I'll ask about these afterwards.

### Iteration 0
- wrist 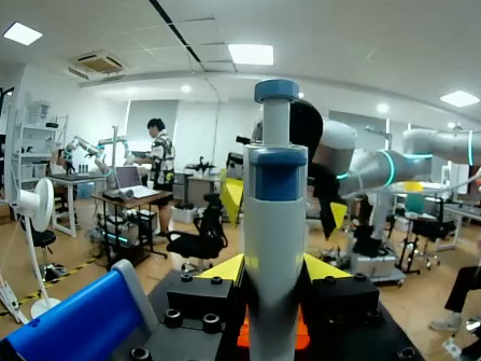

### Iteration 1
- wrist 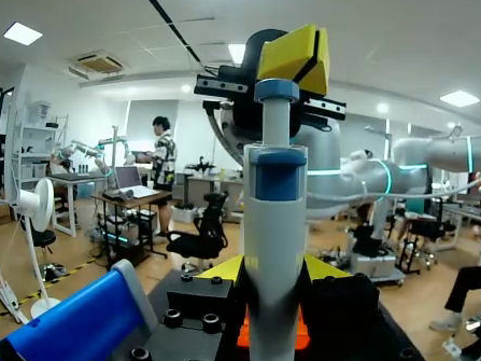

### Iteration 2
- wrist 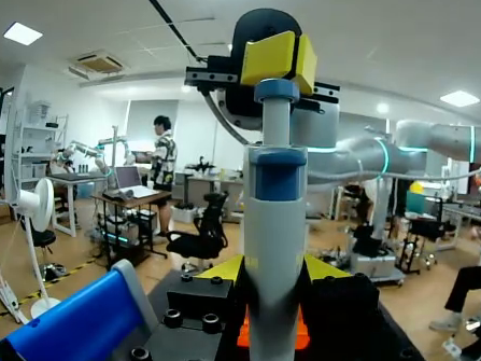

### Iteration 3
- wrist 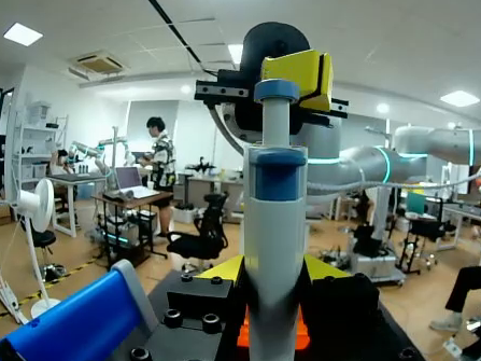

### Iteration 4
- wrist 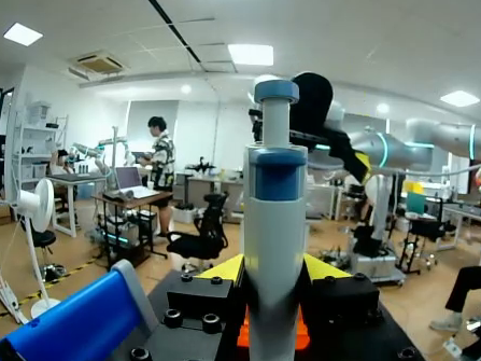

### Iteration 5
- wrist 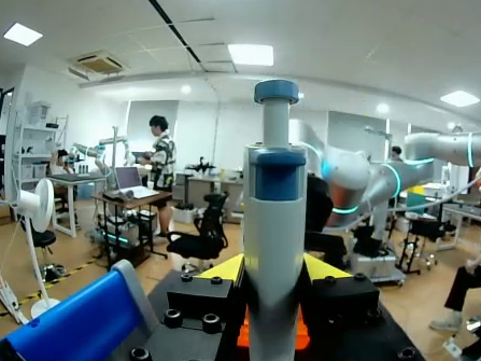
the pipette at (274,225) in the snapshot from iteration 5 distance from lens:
0.3ft
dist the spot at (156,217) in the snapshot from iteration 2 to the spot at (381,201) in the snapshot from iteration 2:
9.1ft
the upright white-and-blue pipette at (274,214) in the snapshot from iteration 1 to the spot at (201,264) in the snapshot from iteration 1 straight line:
7.1ft
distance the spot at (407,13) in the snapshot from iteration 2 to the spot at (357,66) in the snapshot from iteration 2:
4.8ft
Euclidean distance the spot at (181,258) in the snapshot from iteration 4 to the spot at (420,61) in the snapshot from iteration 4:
12.6ft
